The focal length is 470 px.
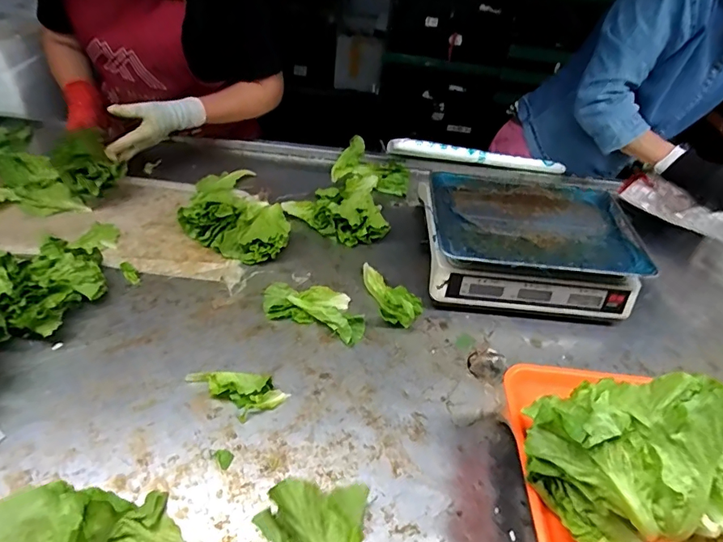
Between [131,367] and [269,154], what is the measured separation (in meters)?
0.588

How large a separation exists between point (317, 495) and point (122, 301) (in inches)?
16.94

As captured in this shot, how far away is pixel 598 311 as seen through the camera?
74.1 centimetres

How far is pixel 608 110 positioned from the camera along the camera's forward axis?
103.0 centimetres

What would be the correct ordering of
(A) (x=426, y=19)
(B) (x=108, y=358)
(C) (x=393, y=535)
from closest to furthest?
(C) (x=393, y=535) → (B) (x=108, y=358) → (A) (x=426, y=19)

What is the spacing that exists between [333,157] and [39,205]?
56.5cm

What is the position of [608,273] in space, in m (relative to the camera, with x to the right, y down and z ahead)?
(0.368, 0.003, 0.703)

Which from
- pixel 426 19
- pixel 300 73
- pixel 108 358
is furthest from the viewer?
pixel 300 73

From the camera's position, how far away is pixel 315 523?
43.4cm

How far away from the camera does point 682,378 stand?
0.397 metres

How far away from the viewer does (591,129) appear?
106.3cm

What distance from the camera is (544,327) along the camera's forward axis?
74.4cm

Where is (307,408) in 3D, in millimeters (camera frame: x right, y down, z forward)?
(-69, 174, 596)

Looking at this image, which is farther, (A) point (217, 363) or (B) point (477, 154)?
(B) point (477, 154)

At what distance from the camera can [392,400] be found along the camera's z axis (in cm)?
61.6

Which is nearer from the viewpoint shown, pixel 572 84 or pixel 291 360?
pixel 291 360

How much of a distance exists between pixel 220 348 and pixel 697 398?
53.9 centimetres

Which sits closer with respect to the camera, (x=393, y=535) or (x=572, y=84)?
(x=393, y=535)

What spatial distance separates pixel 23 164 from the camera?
2.788 ft

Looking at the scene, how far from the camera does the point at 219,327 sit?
26.57 inches

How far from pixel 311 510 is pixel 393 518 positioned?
11.7 cm

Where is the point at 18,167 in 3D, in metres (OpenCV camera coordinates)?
(-0.614, -0.185, 0.843)

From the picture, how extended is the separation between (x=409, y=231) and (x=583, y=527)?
595 millimetres
